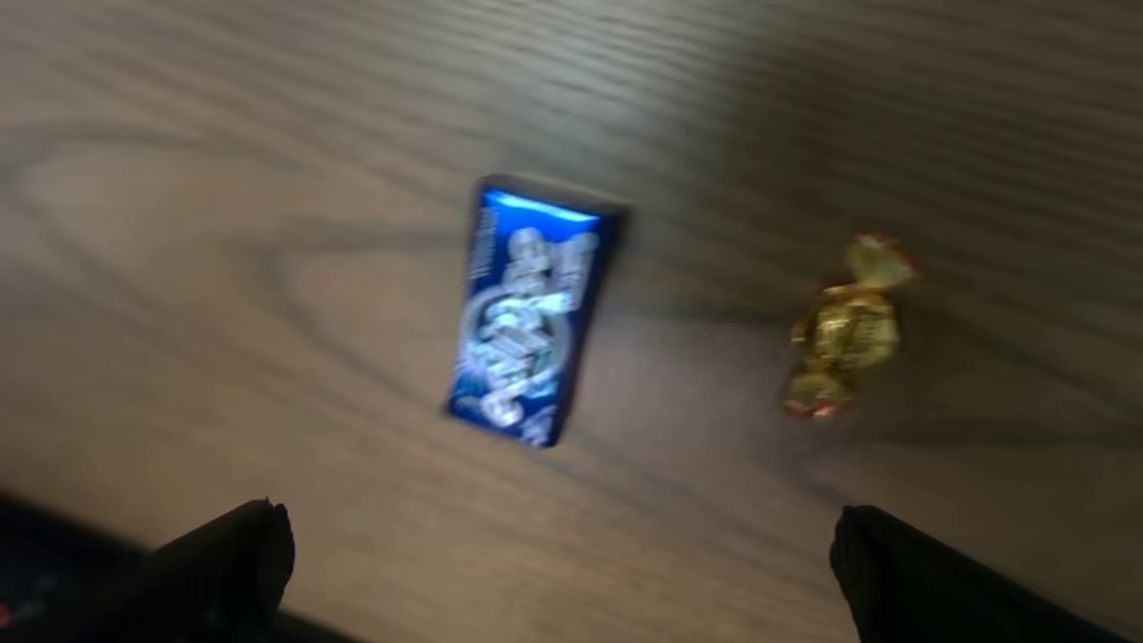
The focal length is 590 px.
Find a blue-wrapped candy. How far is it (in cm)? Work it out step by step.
Location: (527, 331)
Endpoints: (483, 427), (559, 186)
Apparent span = sqrt((559 - 483)**2 + (427 - 186)**2) = 253 px
Actual span ~ 7.9 cm
Depth = focal length * actual span / apparent span = 590 * 7.9 / 253 = 18.4 cm
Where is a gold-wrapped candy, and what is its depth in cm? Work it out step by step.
Location: (842, 340)
Endpoints: (794, 414), (903, 252)
Apparent span = sqrt((903 - 794)**2 + (414 - 252)**2) = 195 px
Actual span ~ 5.6 cm
Depth = focal length * actual span / apparent span = 590 * 5.6 / 195 = 16.9 cm
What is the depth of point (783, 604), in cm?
20.4
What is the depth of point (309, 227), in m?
0.194
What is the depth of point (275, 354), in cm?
21.5
